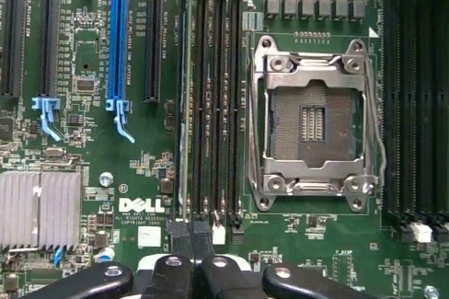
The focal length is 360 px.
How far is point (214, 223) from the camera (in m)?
0.202
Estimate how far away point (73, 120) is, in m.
0.212
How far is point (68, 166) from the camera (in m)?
0.211
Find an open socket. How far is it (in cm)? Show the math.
Pixel: (315, 116)
Edge pixels: (315, 195), (317, 54)
Size in pixels = sqrt((317 - 315)^2 + (195 - 54)^2) = 141 px
Actual size: about 8.3 cm
Depth = focal length * actual size / size in pixels = 360 * 8.3 / 141 = 21.2 cm
